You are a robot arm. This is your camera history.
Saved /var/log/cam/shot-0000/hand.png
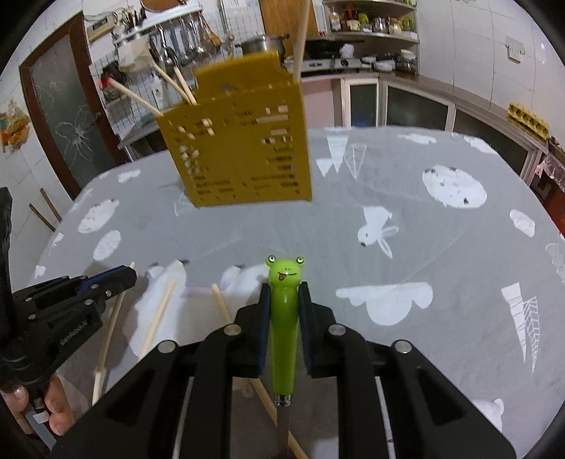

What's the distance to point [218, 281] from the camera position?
The depth is 7 inches.
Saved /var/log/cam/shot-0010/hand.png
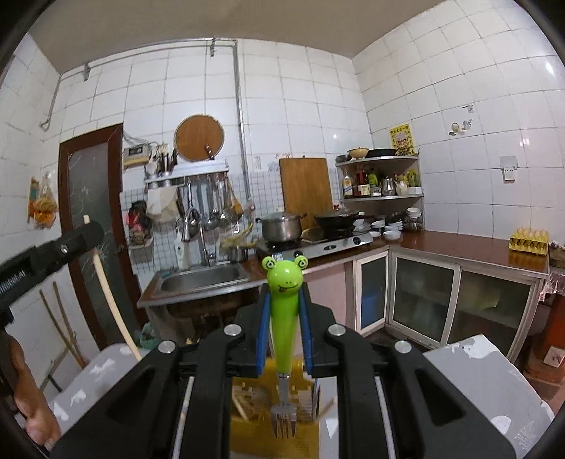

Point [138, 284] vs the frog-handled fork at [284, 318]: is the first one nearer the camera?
No
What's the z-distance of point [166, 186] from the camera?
Close to 49 inches.
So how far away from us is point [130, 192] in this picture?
Depth: 49 inches.
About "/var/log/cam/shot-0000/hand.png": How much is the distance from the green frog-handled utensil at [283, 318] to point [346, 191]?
Close to 7 inches.
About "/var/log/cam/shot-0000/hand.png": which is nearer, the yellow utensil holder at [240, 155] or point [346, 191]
The yellow utensil holder at [240, 155].
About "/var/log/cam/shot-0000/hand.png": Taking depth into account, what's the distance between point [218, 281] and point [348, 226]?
approx 5 inches
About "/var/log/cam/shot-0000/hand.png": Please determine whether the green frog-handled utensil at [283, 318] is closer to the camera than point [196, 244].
Yes
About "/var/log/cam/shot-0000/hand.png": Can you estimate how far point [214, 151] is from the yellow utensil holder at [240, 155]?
~1 inch
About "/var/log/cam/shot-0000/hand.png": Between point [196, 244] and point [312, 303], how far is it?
It's about 6 inches.
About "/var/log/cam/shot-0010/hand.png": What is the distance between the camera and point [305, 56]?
65 inches.
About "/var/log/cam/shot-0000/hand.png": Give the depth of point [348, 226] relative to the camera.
The camera is 8 inches from point [348, 226].
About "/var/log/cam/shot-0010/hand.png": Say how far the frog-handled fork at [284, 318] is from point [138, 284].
It's about 65 inches.
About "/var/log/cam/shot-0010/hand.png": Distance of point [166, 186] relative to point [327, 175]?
Close to 50 inches.
